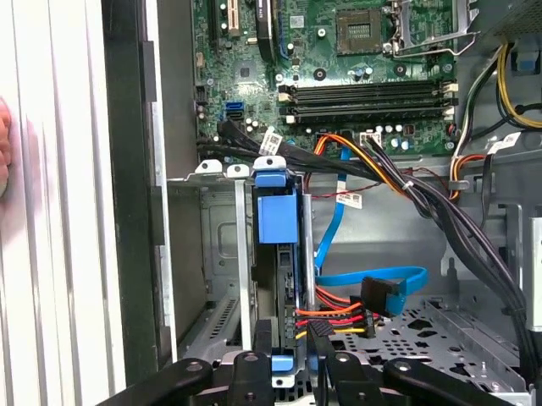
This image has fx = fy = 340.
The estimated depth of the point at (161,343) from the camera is 18.2 cm.
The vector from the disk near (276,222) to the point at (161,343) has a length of 9.1 cm.
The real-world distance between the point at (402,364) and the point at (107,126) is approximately 17.1 cm.
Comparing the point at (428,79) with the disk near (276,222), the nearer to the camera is the disk near (276,222).
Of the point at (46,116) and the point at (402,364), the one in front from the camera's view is the point at (402,364).
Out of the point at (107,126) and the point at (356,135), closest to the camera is the point at (107,126).
